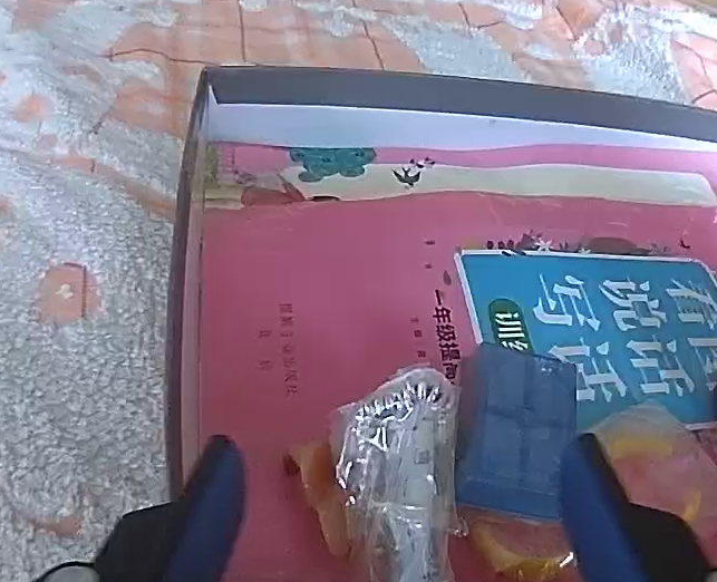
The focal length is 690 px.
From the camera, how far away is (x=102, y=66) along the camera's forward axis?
0.327 metres

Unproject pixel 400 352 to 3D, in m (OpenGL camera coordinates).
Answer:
(0.014, -0.020, -0.227)

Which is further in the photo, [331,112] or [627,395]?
[331,112]

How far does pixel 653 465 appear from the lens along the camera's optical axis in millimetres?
193

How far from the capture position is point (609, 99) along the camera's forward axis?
0.307 metres

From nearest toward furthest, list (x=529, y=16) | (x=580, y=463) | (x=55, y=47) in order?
(x=580, y=463), (x=55, y=47), (x=529, y=16)

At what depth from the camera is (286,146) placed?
0.972ft

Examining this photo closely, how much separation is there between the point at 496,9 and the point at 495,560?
380 mm

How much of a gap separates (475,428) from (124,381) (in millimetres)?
112

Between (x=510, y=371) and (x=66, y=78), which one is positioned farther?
(x=66, y=78)

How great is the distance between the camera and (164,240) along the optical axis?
0.250m

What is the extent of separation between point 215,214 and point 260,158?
0.040m

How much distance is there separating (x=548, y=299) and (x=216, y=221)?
0.129 m

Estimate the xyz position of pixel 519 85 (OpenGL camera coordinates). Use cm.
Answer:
(7.2, 9.4, -29.7)

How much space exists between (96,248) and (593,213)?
21.2 cm

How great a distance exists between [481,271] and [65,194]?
16.7 cm

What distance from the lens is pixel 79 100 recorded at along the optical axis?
0.301 meters

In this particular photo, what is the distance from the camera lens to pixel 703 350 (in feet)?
0.810

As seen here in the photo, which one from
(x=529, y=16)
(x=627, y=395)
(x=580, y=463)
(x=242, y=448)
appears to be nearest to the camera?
(x=580, y=463)

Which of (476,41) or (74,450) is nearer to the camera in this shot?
(74,450)

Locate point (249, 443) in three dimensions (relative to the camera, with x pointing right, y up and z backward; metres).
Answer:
(-0.033, -0.045, -0.198)

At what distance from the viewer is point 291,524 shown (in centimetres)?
18.2

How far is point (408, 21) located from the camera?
0.408m
